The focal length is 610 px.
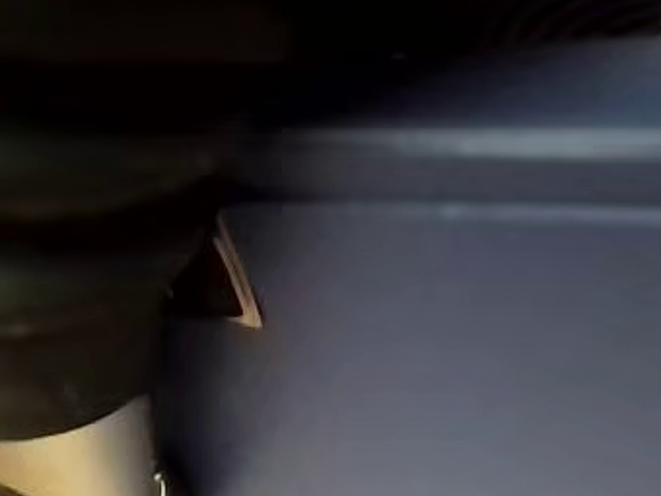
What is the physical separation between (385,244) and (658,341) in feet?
0.100

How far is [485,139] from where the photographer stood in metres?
0.065

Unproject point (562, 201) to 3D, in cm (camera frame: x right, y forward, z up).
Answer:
(2.3, 6.4, 0.4)

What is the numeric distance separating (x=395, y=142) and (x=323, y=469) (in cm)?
4.8

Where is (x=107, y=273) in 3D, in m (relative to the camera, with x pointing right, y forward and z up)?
(-0.025, 0.068, -0.003)

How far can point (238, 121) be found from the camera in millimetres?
73

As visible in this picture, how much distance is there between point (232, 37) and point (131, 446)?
5.5 centimetres

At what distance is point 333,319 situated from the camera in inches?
3.08

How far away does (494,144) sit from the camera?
0.064 m

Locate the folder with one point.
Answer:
(597, 450)

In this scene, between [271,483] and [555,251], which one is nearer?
[555,251]

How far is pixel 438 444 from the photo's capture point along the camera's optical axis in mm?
77

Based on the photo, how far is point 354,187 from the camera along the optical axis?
0.071 metres

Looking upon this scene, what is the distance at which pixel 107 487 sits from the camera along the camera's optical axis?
0.273 feet

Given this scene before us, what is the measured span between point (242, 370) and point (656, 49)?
0.207 feet

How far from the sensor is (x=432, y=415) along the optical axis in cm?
7.7

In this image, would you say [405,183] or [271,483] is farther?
[271,483]
